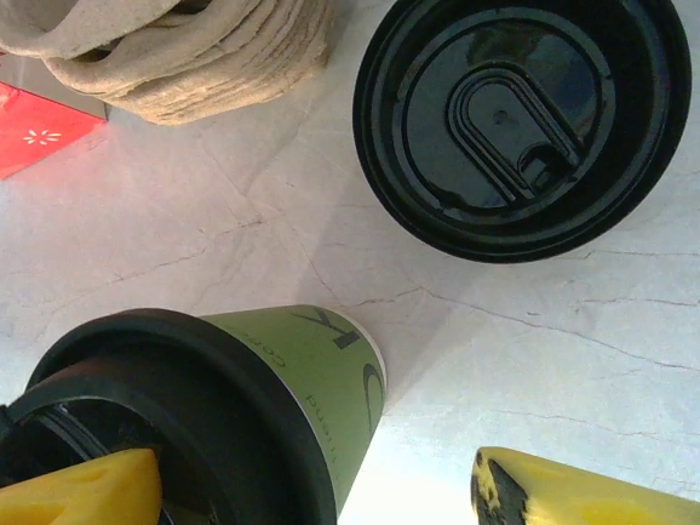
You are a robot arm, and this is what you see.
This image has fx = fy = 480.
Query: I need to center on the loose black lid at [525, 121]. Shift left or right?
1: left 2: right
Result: 2
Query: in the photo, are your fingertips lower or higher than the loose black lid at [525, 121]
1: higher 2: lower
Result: 2
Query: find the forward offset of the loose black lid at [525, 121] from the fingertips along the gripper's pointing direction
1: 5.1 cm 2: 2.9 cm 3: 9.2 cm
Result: 3
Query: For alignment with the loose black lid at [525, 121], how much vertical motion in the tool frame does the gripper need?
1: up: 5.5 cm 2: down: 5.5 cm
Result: 1
